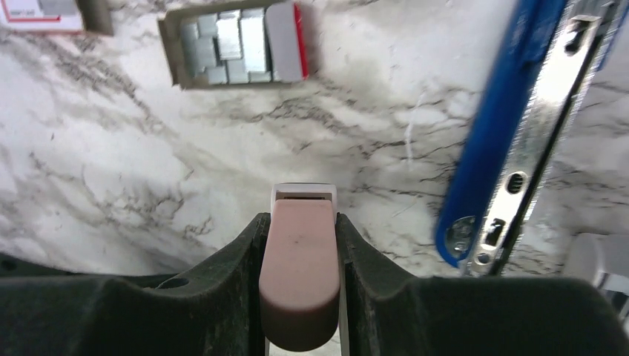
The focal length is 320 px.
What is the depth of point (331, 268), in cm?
10.2
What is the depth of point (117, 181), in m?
0.242
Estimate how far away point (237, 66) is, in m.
0.168
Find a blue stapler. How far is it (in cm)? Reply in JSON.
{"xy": [562, 31], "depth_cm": 10.7}
